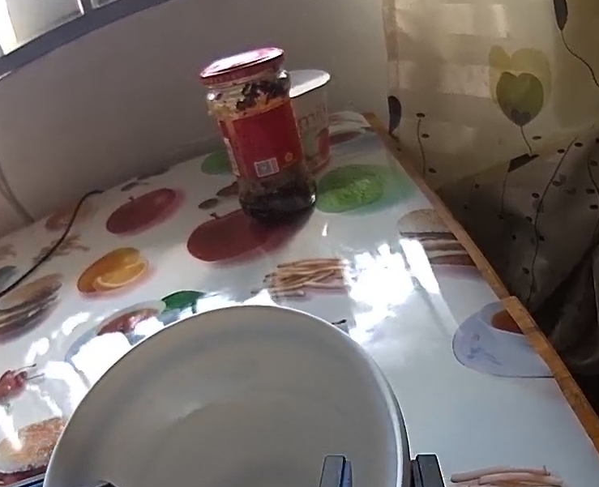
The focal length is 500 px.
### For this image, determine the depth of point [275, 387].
Somewhere near 14.7 cm.

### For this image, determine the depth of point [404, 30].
Somewhere near 47.8 cm.

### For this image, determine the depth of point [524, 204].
Somewhere near 44.6 cm.

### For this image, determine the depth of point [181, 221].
Somewhere near 46.7 cm.

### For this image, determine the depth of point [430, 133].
Somewhere near 50.0 cm.

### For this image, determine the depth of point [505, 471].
Somewhere near 18.1 cm.

